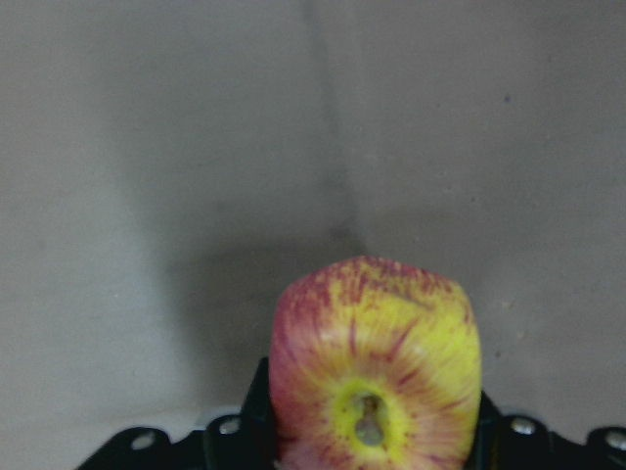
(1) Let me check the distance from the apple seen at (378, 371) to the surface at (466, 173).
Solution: A string stretched from the apple seen at (378, 371) to the surface at (466, 173) would measure 3.1 inches.
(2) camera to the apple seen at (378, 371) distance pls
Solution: The estimated depth of the apple seen at (378, 371) from the camera is 4.7 inches.
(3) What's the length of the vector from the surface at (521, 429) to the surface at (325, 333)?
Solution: The real-world distance between the surface at (521, 429) and the surface at (325, 333) is approximately 2.0 inches.
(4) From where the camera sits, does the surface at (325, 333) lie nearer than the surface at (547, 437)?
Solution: no
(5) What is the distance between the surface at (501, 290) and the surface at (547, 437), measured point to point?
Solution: The estimated distance from the surface at (547, 437) to the surface at (501, 290) is 2.9 inches.
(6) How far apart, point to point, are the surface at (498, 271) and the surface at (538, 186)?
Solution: The surface at (498, 271) and the surface at (538, 186) sit about 1.3 inches from each other.
